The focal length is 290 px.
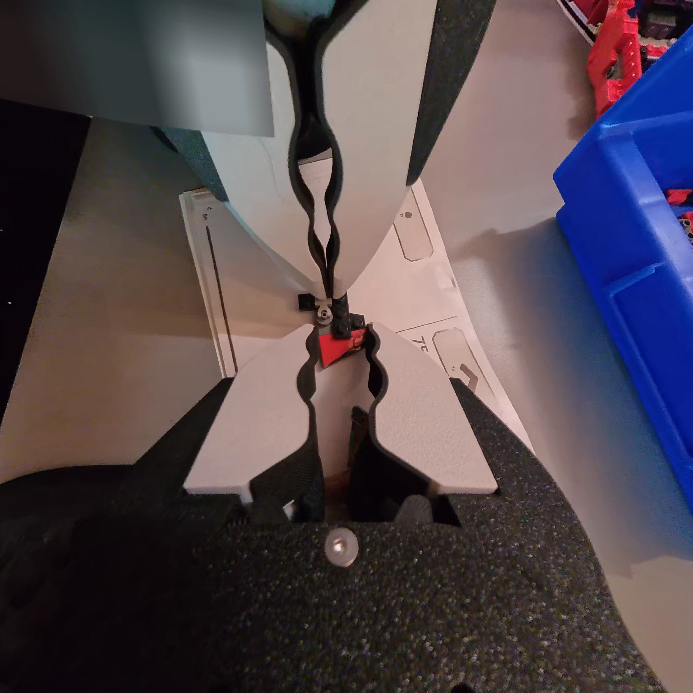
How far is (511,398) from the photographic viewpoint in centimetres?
14.5

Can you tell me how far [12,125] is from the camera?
0.151 m

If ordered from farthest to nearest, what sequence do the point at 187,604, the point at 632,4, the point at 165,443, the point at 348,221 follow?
the point at 632,4 > the point at 348,221 > the point at 165,443 > the point at 187,604

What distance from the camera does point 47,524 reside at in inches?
4.39

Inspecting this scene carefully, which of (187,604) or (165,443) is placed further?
(165,443)

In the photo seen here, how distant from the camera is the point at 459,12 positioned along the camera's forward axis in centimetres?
6.6

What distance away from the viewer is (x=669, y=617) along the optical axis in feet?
0.414

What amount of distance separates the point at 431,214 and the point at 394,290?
0.052 meters

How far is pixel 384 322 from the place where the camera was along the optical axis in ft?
0.496

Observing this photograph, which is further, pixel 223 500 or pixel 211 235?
pixel 211 235

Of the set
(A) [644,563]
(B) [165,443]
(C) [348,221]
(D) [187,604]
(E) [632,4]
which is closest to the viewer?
(D) [187,604]

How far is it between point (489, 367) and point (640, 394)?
70 mm

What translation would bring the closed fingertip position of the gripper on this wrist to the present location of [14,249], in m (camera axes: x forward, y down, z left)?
(0.002, -0.039, 0.165)

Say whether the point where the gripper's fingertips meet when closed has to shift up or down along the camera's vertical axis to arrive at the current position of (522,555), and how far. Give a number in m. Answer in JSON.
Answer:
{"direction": "down", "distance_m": 0.047}

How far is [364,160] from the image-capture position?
0.086 metres

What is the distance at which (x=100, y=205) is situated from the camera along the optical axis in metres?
0.161

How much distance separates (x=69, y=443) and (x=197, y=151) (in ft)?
0.464

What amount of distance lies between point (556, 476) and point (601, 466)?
0.023m

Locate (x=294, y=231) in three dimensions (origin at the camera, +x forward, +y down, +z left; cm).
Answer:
(10.0, -4.0, 1.8)

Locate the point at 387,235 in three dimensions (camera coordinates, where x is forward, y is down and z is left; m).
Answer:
(0.162, -0.062, -0.023)

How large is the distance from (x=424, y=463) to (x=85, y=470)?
0.479ft

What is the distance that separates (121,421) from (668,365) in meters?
0.234

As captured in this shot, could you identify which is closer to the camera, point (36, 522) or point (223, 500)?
point (223, 500)

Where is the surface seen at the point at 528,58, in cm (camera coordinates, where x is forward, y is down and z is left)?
(19.6, -19.4, -12.3)

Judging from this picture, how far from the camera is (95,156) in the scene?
168 millimetres

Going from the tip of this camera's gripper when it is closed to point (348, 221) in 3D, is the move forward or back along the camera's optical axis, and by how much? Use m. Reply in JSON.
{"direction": "back", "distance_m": 0.044}

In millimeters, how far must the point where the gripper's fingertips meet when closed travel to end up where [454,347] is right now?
58
